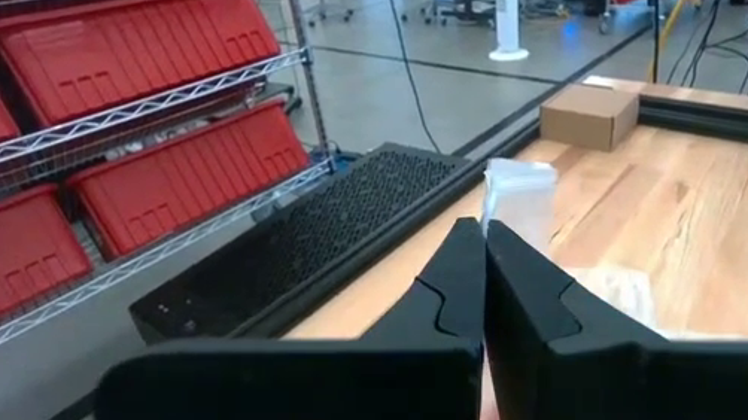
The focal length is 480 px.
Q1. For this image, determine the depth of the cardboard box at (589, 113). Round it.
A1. 65 centimetres

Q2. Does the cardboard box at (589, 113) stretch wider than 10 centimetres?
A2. Yes

